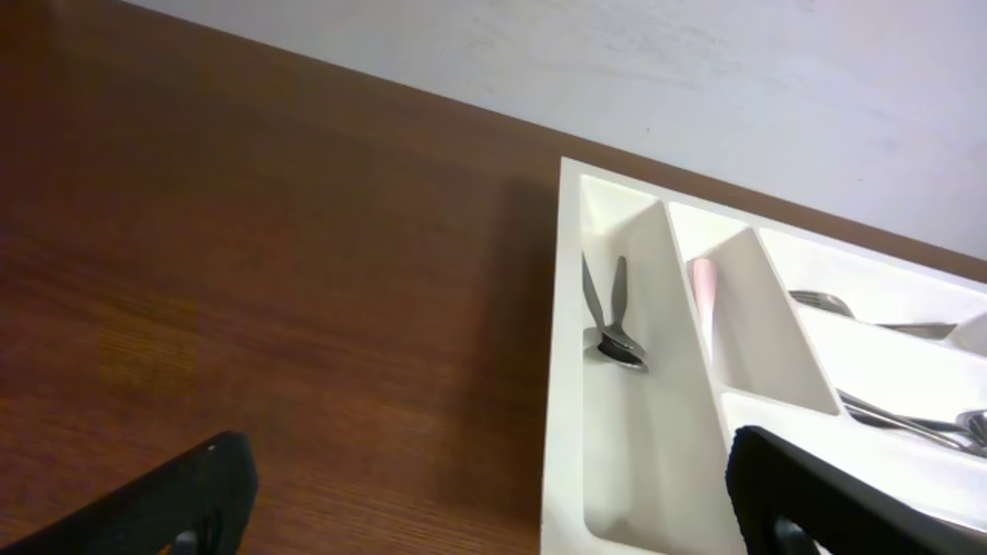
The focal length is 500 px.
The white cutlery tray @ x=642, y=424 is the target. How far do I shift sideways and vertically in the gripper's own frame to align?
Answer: It's 8.8 cm right and 14.0 cm down.
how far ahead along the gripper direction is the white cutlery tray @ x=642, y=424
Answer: It's 16.1 cm.
